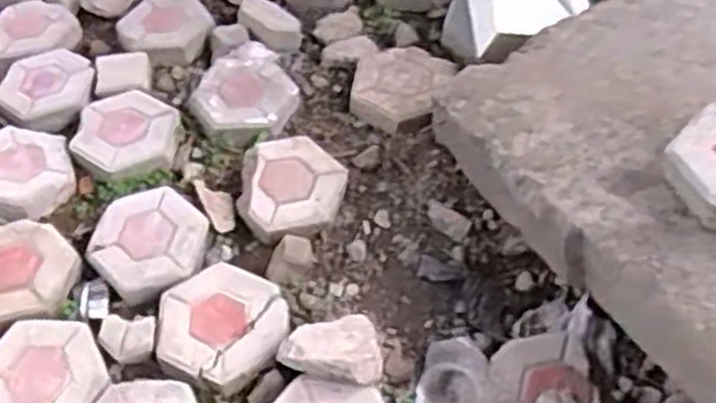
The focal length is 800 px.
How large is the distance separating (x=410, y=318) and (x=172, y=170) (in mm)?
530

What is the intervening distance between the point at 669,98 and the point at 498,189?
0.300m

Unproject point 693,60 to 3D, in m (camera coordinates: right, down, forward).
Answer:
(0.540, -0.235, 1.402)

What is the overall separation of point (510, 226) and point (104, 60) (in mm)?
881

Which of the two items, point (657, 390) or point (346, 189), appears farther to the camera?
point (346, 189)

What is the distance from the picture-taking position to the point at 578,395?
1232 mm

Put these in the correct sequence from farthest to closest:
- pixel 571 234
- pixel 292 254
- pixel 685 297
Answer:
pixel 292 254
pixel 571 234
pixel 685 297

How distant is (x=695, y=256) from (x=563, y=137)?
28.2 centimetres

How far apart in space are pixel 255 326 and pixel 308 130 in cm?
48.3

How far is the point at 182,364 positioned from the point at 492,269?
21.16 inches

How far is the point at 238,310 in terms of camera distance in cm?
129.5

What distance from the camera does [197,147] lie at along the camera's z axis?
5.099ft

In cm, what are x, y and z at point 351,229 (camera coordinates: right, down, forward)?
(-1.8, 4.9, 145.7)

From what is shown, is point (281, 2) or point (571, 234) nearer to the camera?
point (571, 234)

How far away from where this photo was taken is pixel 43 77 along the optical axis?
1579 millimetres

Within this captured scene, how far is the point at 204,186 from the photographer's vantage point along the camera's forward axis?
149.7 centimetres

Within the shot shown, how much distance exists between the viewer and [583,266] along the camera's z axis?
1253 millimetres

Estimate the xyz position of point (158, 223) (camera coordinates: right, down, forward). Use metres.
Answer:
(-0.358, 0.039, 1.400)

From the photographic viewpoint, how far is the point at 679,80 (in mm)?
1375

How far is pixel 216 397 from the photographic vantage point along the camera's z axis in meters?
1.250

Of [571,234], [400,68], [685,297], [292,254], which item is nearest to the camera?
[685,297]

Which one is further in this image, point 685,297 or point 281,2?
point 281,2

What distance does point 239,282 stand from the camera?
1346 mm
